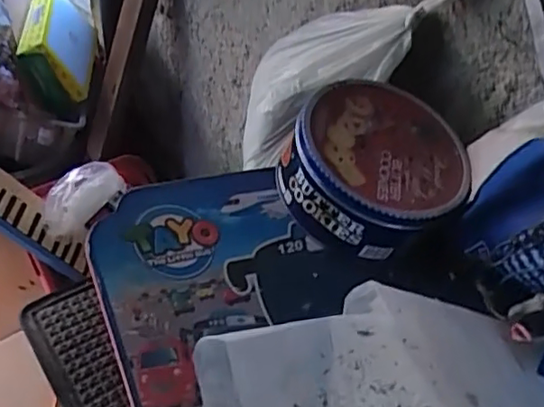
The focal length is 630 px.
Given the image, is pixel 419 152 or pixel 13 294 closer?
pixel 419 152

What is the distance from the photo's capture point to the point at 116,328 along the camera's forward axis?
0.550 metres

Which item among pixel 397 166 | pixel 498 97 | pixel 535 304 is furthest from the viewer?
pixel 498 97

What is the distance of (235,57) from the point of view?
3.874 ft

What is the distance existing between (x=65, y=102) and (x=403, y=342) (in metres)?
1.146

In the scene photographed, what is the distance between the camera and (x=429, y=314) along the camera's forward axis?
22.00 inches

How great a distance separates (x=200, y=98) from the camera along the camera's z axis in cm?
138.6

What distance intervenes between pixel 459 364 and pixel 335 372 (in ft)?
0.446

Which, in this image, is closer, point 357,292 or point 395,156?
point 357,292

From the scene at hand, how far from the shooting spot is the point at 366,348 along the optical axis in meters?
0.478

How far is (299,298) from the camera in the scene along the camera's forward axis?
64.8cm

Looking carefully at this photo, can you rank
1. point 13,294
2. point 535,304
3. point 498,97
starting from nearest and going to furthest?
point 535,304
point 498,97
point 13,294

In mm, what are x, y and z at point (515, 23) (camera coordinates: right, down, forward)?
(264, -197, 708)

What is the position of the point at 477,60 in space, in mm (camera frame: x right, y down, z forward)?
(244, -170, 771)

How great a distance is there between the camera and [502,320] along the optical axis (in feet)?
2.036

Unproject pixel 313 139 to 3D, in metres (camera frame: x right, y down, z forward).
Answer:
(0.045, -0.070, 0.695)

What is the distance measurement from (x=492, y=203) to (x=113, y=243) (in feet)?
1.222

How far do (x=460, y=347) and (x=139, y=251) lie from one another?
1.005 ft

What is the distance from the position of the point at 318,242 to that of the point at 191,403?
0.228 meters

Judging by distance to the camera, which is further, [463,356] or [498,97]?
[498,97]

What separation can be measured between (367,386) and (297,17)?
2.425 ft

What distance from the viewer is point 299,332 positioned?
454 millimetres

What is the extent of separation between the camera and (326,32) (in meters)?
0.890
